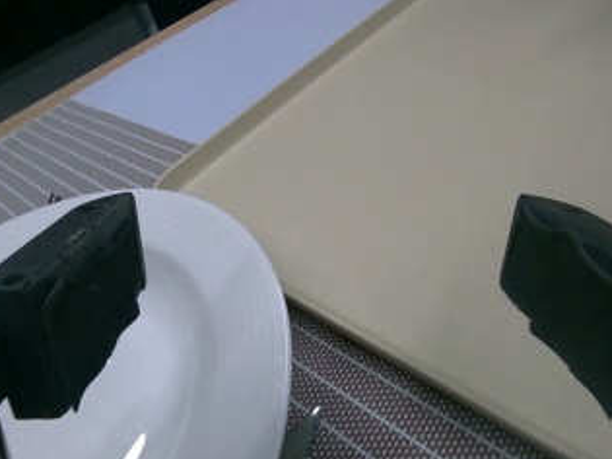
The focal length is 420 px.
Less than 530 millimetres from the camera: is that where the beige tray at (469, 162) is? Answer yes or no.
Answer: yes
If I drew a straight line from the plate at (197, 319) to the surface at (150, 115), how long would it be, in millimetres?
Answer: ~238 millimetres
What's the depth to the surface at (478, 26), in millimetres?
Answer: ~336 millimetres
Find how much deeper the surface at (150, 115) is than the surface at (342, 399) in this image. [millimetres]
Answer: ~192 millimetres
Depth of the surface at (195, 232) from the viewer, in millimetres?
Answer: ~184 millimetres
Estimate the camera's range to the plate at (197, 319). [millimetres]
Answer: ~163 millimetres
